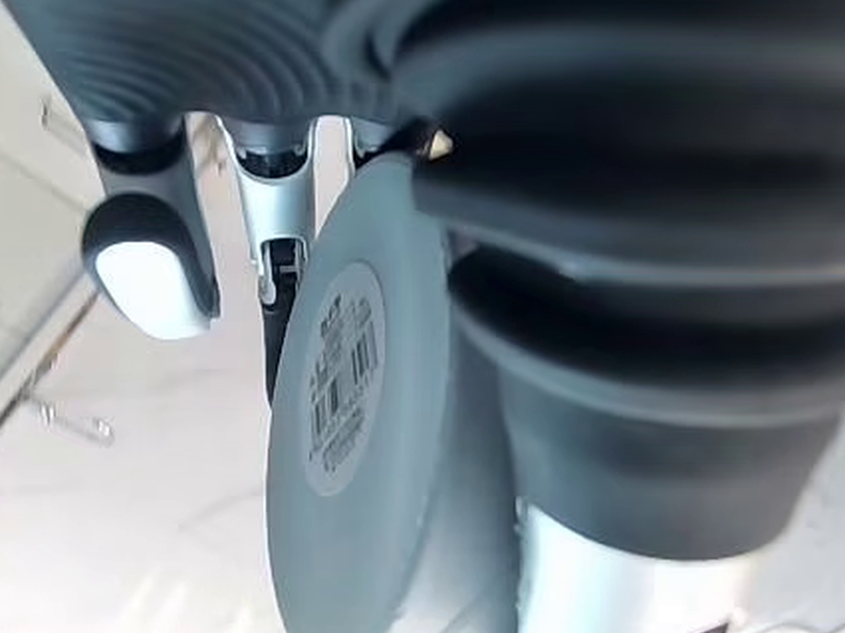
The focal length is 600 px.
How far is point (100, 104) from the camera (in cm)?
8.6
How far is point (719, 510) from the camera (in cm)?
6.4
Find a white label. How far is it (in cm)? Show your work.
Pixel: (350, 336)
Edges: (330, 495), (355, 263)
Span in the image = sqrt((355 - 330)^2 + (495 - 263)^2) = 233 px
Real span: about 3.8 cm
Depth = focal length * real span / span in the image = 600 * 3.8 / 233 = 9.8 cm
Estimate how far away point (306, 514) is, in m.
0.103
